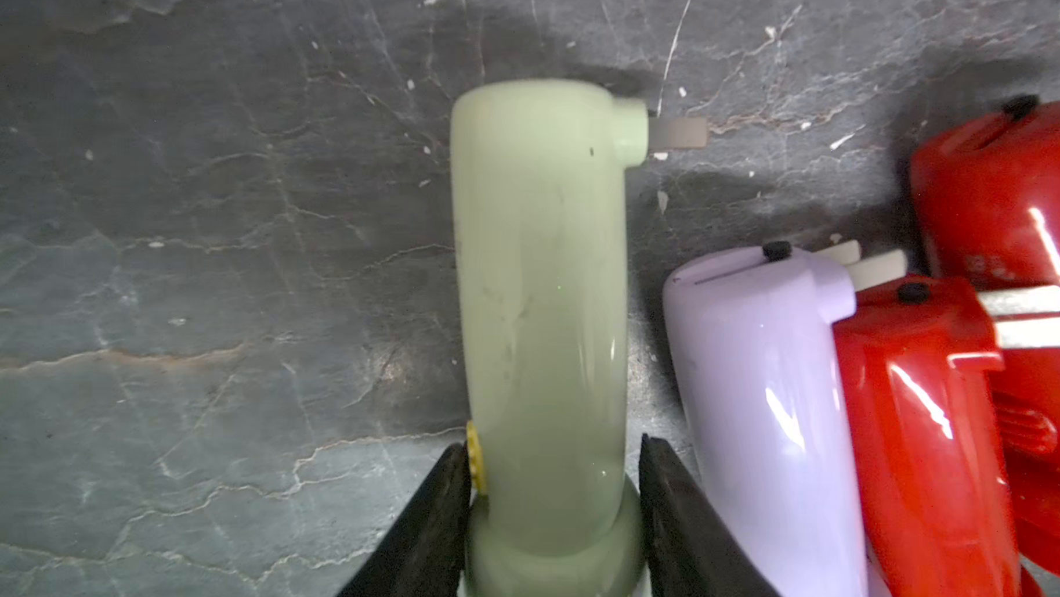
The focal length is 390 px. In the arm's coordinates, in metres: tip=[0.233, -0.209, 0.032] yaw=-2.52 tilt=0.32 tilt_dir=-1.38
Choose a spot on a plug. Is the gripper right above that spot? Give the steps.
Plug: at (677, 131)
Where the gripper would land: (547, 419)
Error right in the image ≈ 0.035 m
Error up in the image ≈ 0.076 m
Image right, in the arm's axes = (cos(yaw), sin(yaw)) = (cos(-2.52), sin(-2.52)) = (-0.813, -0.582)
Image up, in the arm's axes = (-sin(yaw), cos(yaw)) = (0.582, -0.813)
Move = error right × image right + error up × image up = 0.035 × (-0.813, -0.582) + 0.076 × (0.582, -0.813) = (0.016, -0.082) m
Goal = tip + move = (0.233, -0.209) + (0.016, -0.082) = (0.249, -0.291) m
Distance to move = √(0.016² + (-0.082)²) = 0.084 m
Lined up (within 0.02 m)? 0.084 ≥ 0.02, so no
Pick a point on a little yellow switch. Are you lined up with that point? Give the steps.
Little yellow switch: at (475, 460)
Where the gripper would land: (547, 419)
Error right in the image ≈ -0.017 m
Error up in the image ≈ 0.019 m, ignoring height (the point only appears below the landing spot because of the viewpoint)
Image right, in the arm's axes = (cos(yaw), sin(yaw)) = (cos(-2.52), sin(-2.52)) = (-0.813, -0.582)
Image up, in the arm's axes = (-sin(yaw), cos(yaw)) = (0.582, -0.813)
Move = error right × image right + error up × image up = -0.017 × (-0.813, -0.582) + 0.019 × (0.582, -0.813) = (0.025, -0.006) m
Goal = tip + move = (0.233, -0.209) + (0.025, -0.006) = (0.258, -0.215) m
Distance to move = √(0.025² + (-0.006)²) = 0.026 m
Lined up (within 0.02 m)? 0.026 ≥ 0.02, so no
